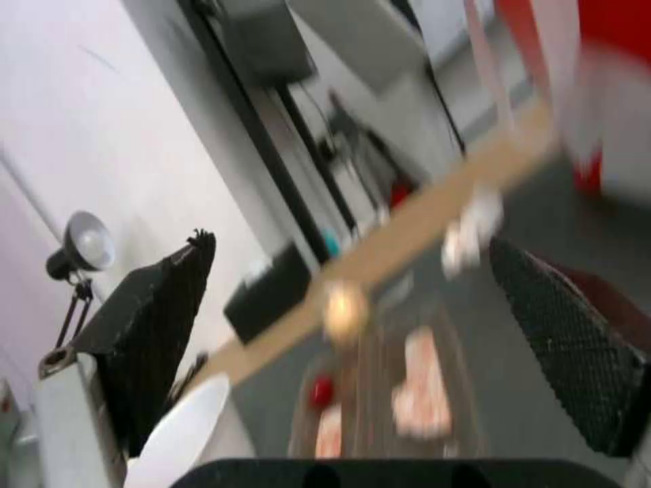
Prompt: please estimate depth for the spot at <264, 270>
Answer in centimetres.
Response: 85.7 centimetres

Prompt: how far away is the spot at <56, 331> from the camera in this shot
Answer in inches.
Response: 41.3 inches

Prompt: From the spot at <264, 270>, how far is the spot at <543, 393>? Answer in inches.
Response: 26.7 inches

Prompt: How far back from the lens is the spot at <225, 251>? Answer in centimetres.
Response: 93.9 centimetres

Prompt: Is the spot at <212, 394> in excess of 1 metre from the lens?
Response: nope

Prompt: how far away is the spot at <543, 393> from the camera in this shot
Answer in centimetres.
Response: 27.1 centimetres

